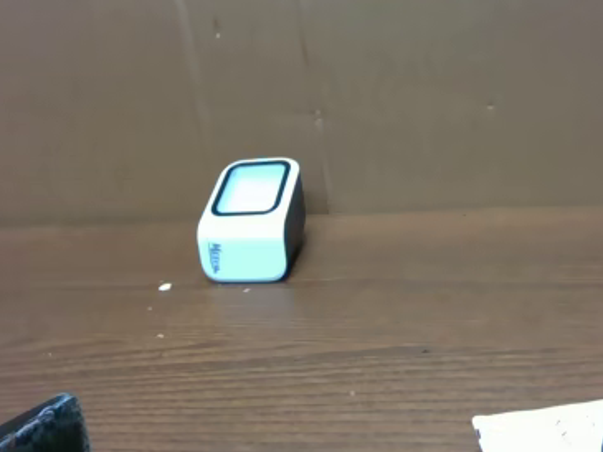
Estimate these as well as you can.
- Please tell me the depth of point (369, 89) as seen from the camera.
- 61.0 cm
- Depth check: is point (220, 139) in front of point (577, 269) from the camera's point of view?
- no
- Tell me how much more distant point (43, 256) is than point (493, 127).
- 10.0 cm
- please estimate depth for point (235, 141)
- 67.9 cm
